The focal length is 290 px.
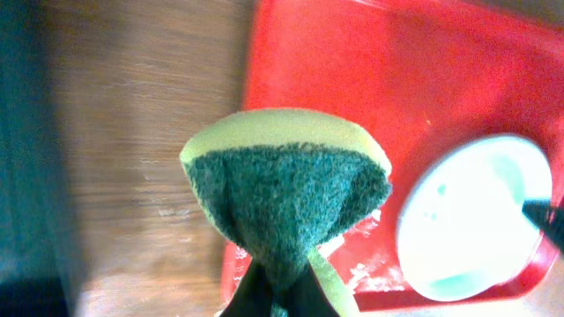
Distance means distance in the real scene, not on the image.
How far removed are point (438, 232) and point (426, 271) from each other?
0.05 m

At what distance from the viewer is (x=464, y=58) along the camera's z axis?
24.9cm

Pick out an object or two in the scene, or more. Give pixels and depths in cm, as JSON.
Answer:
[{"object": "sponge", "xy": [286, 203], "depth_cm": 7.2}, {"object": "plate", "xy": [477, 221], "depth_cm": 31.2}]

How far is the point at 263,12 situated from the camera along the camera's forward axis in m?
0.20

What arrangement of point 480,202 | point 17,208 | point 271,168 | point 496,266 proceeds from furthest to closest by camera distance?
point 496,266
point 480,202
point 17,208
point 271,168

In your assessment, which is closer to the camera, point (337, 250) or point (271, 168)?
point (271, 168)

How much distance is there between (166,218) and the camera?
0.23 metres

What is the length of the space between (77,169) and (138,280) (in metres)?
0.10

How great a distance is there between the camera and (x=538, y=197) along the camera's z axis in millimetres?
318

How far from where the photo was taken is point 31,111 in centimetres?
18.2

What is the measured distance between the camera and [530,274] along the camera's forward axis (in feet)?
1.20

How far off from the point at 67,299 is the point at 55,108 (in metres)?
0.15

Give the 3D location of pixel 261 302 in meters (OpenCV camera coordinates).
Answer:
(-0.005, 0.031, 0.061)

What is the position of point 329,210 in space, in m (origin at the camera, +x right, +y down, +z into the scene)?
(0.012, 0.014, 0.076)

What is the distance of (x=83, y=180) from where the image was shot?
0.666 ft

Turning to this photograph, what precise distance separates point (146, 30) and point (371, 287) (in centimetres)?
31.0

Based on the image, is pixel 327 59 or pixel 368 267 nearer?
pixel 327 59

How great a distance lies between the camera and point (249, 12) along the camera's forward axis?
19.8 centimetres
